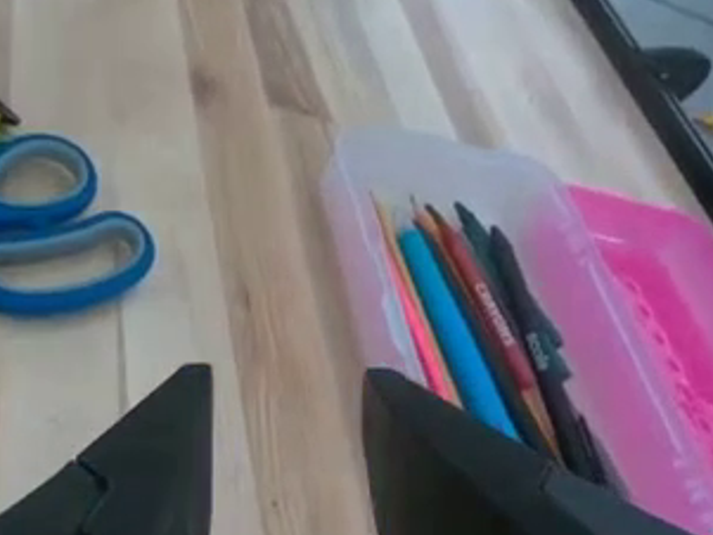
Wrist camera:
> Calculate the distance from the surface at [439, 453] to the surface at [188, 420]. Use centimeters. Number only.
2.7
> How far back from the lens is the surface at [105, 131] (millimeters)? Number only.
319
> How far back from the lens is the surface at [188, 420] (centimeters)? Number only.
8.3
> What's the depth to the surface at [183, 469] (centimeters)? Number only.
7.2
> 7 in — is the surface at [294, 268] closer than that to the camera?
Nope.
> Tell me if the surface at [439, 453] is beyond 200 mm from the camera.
Nope.
